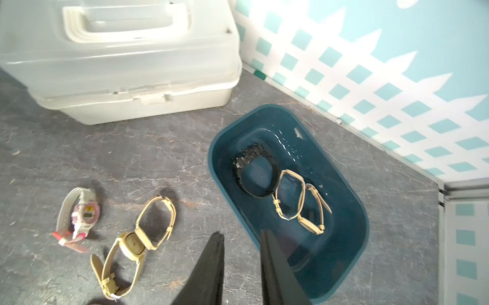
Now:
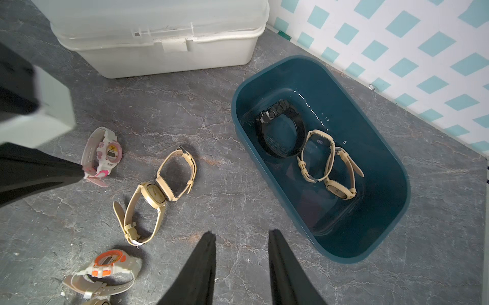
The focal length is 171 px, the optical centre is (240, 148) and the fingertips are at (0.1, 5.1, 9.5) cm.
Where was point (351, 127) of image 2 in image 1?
[319, 167]
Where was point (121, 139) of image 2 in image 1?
[100, 186]
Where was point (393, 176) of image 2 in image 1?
[355, 213]
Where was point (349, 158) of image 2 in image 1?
[318, 195]
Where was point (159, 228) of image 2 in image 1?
[138, 278]
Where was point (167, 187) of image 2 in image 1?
[146, 238]
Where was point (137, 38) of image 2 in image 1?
[115, 96]
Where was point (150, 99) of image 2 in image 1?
[130, 143]
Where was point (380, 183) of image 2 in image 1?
[345, 217]
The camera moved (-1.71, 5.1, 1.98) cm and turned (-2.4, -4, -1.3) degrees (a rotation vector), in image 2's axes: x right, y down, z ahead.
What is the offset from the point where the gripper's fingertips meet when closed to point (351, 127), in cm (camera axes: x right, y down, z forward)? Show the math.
In image 1: (319, 167)
Lens distortion: small, but non-square pixels can throw off triangulation
Depth ≈ 26.3 cm
Right of the camera ≈ 17.0 cm
Down from the camera ≈ -2.9 cm
Offset = (right, down, depth) - fingertips = (17.0, -2.9, 26.3) - (0.1, 5.1, 9.5) = (16.9, -8.0, 16.8) cm
Would the fingertips close on that exact spot? no
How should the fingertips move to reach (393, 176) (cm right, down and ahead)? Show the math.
In image 1: (355, 213)
Lens distortion: small, but non-square pixels can throw off triangulation
Depth ≈ 23.7 cm
Right of the camera ≈ 21.1 cm
Down from the camera ≈ 3.7 cm
Offset = (right, down, depth) - fingertips = (21.1, 3.7, 23.7) - (0.1, 5.1, 9.5) = (21.0, -1.4, 14.2) cm
Would the fingertips close on that exact spot? no
